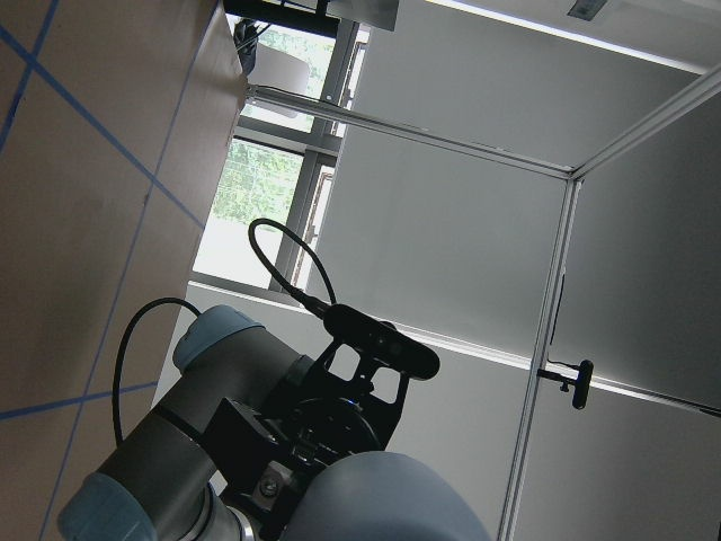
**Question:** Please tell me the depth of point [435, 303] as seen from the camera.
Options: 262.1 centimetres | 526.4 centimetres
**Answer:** 262.1 centimetres

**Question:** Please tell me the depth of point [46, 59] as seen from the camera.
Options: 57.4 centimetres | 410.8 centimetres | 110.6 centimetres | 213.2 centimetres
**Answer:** 57.4 centimetres

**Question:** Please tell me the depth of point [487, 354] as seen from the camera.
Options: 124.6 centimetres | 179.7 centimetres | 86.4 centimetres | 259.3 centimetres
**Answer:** 259.3 centimetres

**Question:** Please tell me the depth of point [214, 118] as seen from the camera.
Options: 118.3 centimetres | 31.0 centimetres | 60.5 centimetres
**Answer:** 118.3 centimetres

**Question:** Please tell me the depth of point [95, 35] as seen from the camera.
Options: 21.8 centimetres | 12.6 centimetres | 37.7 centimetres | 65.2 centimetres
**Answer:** 65.2 centimetres

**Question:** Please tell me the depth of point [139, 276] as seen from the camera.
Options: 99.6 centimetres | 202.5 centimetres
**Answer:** 99.6 centimetres

